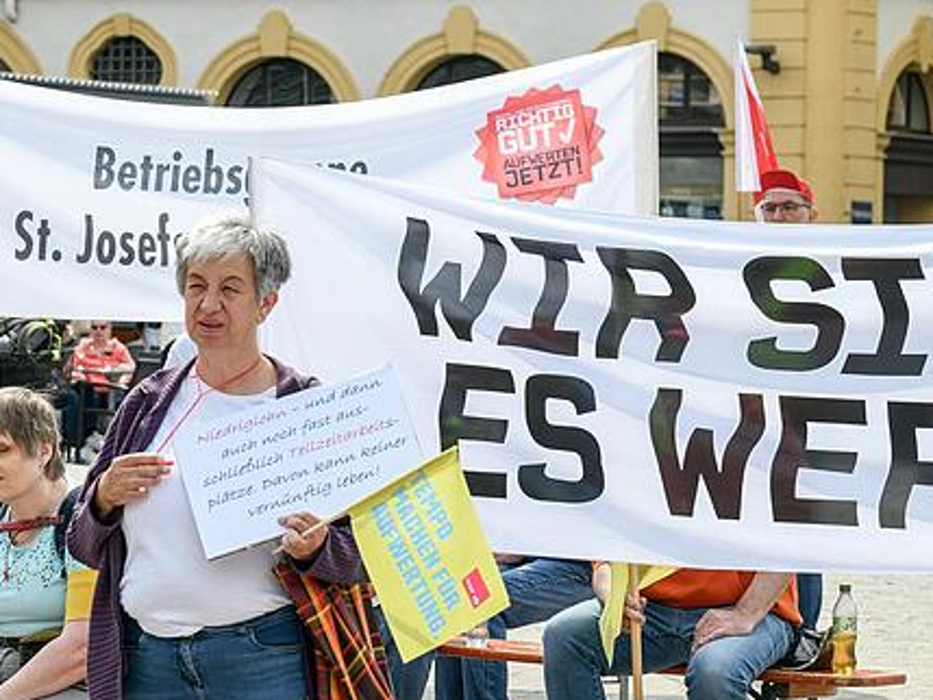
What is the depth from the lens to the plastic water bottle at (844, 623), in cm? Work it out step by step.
Opposite edges: (843, 583), (843, 674)
True size across the view ≈ 26.6 cm
Size in pixels = 674 − 583 = 91 px
Focal length ≈ 2990 px
Depth = focal length × true size / size in pixels = 2990 × 26.6 / 91 = 874.0 cm
